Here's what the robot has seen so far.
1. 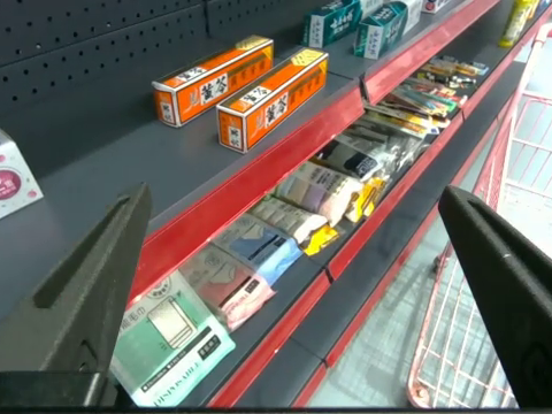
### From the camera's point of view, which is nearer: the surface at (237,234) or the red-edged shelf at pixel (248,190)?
the red-edged shelf at pixel (248,190)

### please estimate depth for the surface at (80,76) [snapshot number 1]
~53.4cm

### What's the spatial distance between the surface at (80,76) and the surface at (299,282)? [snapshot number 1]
~53.3cm

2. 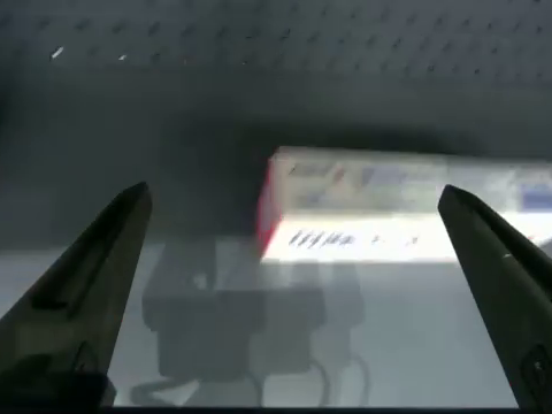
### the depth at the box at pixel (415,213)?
~21.9cm

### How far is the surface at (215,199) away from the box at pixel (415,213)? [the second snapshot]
~13.1cm

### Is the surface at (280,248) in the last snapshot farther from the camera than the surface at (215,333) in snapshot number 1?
no

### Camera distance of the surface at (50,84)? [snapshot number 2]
~29.1cm

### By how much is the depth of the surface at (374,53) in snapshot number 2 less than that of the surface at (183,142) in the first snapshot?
7.3cm

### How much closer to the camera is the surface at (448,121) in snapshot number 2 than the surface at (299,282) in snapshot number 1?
42.9cm

